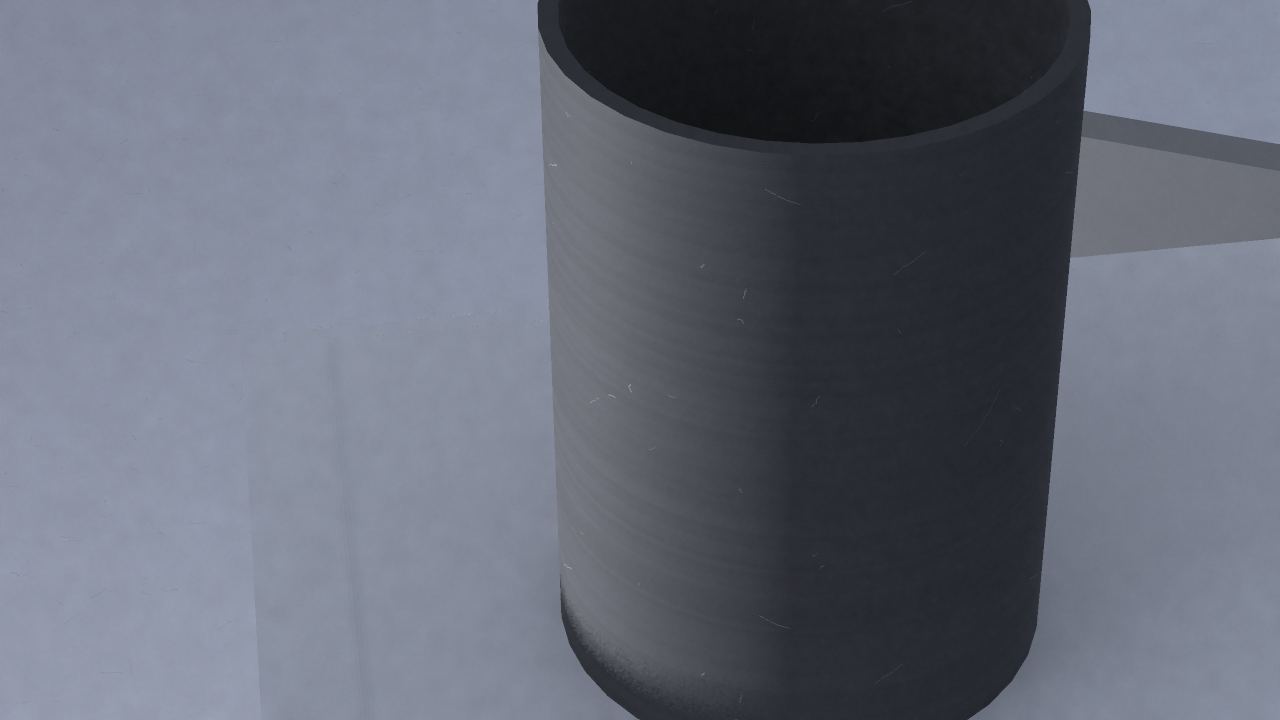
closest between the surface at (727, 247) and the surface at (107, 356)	The surface at (727, 247).
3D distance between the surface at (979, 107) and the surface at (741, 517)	80 mm.
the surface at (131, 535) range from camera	2351 mm.
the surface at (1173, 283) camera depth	555 mm.
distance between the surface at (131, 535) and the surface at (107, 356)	253 mm.
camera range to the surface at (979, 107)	455 mm.
